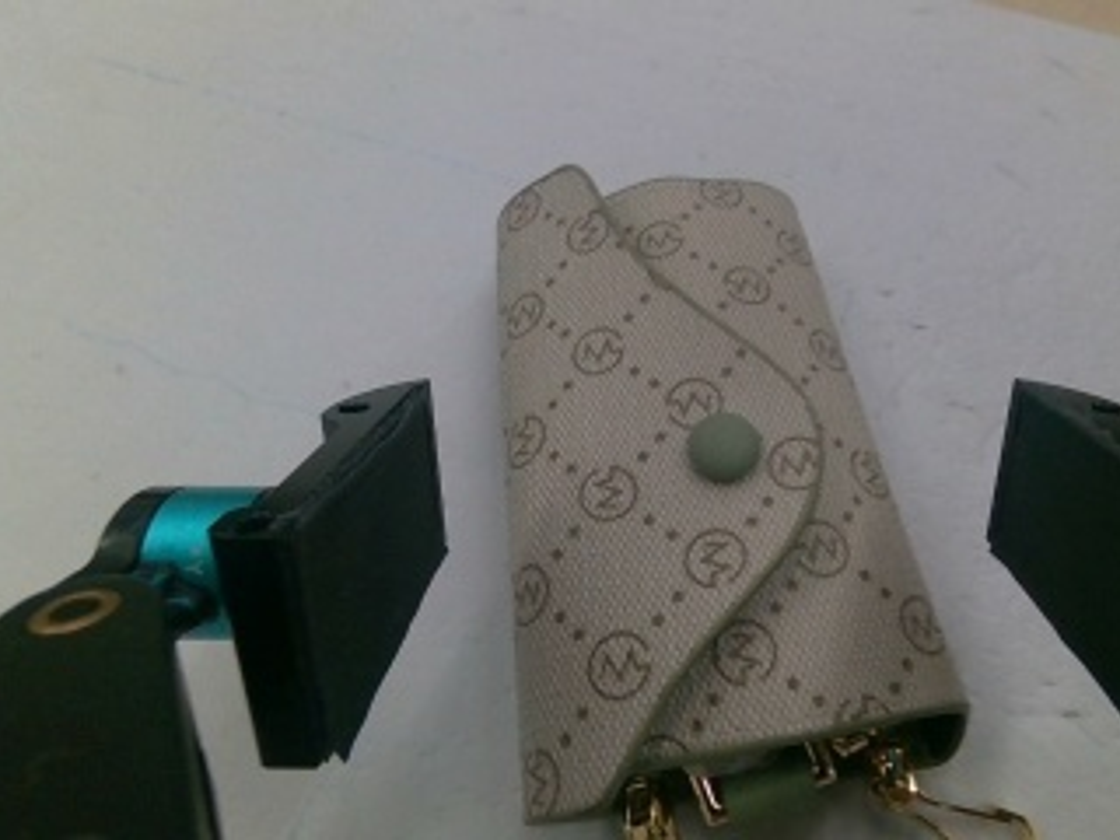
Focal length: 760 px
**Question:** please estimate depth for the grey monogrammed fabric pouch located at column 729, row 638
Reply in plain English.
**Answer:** From the lens, the grey monogrammed fabric pouch located at column 729, row 638 is about 10.3cm away.

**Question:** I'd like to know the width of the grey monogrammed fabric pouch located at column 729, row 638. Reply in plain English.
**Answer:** The breadth of the grey monogrammed fabric pouch located at column 729, row 638 is about 6.0cm.

